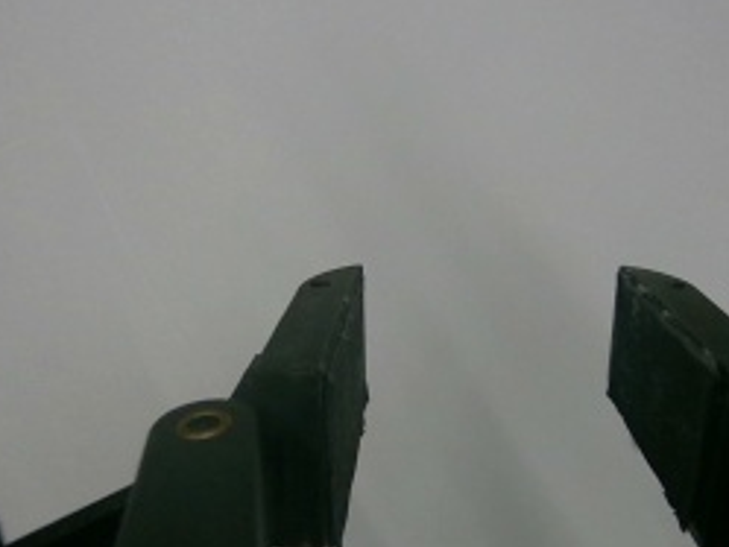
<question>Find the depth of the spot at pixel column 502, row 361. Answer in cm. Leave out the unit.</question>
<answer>19.8</answer>
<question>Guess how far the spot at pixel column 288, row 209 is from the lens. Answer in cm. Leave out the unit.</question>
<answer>21.6</answer>
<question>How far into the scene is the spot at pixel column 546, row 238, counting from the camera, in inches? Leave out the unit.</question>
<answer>8.5</answer>
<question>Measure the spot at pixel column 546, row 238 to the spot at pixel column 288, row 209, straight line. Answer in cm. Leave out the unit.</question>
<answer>8.8</answer>
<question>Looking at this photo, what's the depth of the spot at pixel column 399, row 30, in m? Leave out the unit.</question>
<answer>0.247</answer>
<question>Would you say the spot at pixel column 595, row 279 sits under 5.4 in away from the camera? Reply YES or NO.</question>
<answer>NO</answer>
